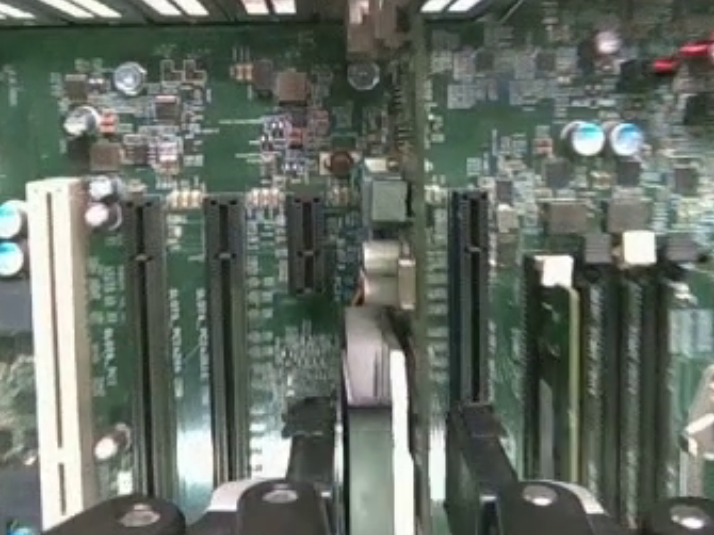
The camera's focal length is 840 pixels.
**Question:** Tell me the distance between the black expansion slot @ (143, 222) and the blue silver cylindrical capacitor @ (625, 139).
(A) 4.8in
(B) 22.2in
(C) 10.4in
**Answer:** A

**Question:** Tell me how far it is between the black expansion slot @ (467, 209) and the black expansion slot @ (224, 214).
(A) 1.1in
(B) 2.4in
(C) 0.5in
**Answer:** B

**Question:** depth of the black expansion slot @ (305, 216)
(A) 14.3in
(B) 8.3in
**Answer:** B

